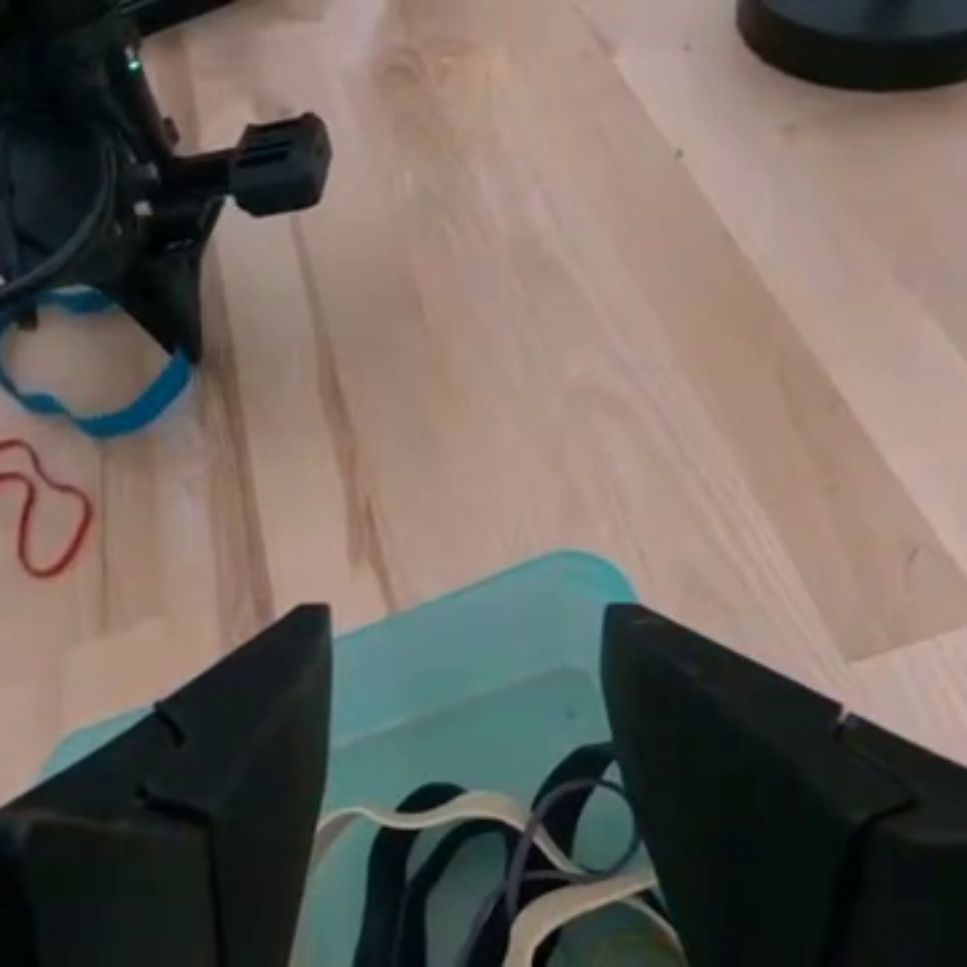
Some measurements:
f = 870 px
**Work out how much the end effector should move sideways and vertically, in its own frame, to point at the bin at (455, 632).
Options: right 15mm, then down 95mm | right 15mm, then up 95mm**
right 15mm, then down 95mm

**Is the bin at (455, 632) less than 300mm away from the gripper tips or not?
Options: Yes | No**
Yes

